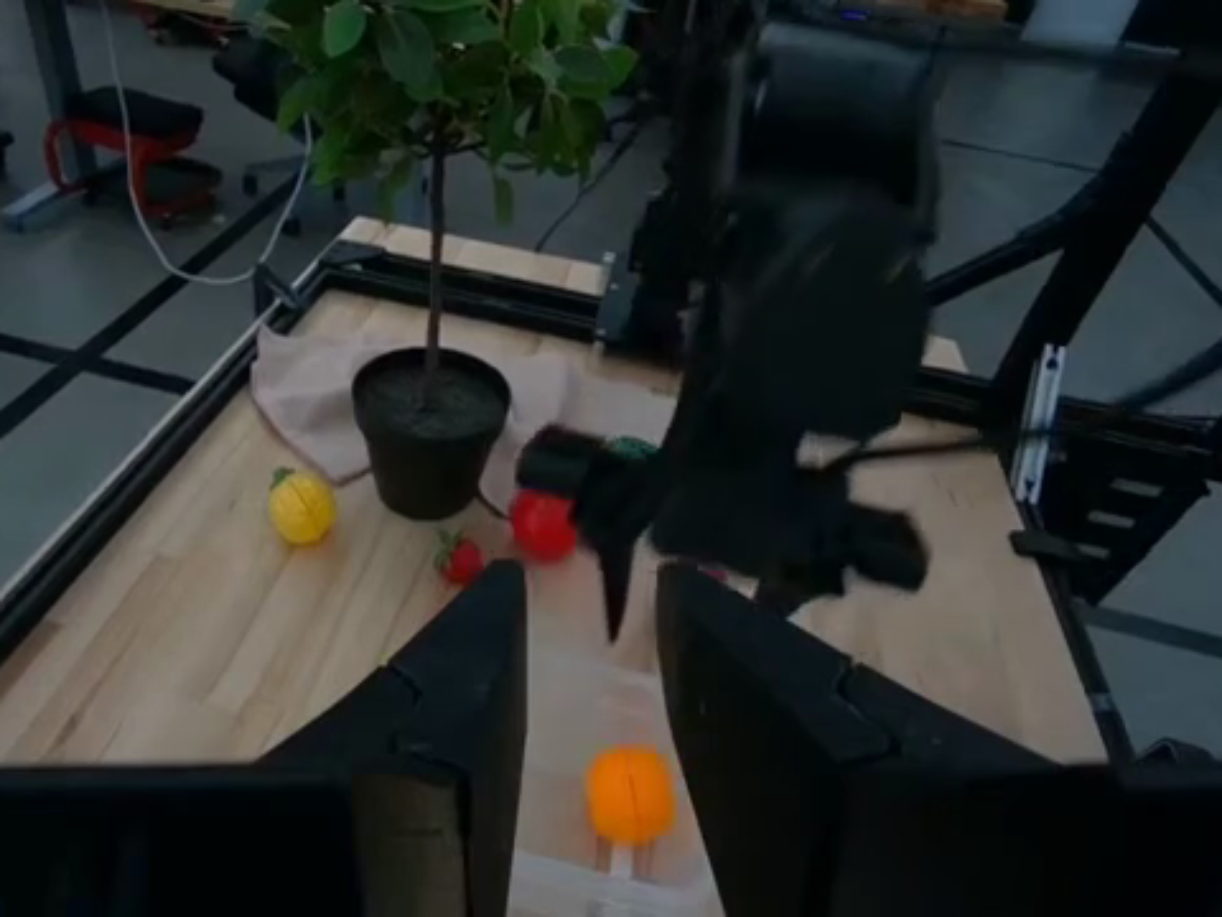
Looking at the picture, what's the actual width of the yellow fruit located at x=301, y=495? The true width of the yellow fruit located at x=301, y=495 is 4.8 cm.
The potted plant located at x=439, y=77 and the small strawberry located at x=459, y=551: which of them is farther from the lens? In this photo, of the potted plant located at x=439, y=77 and the small strawberry located at x=459, y=551, the more distant one is the small strawberry.
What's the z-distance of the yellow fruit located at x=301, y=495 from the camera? The camera sees the yellow fruit located at x=301, y=495 at a depth of 60.9 cm.
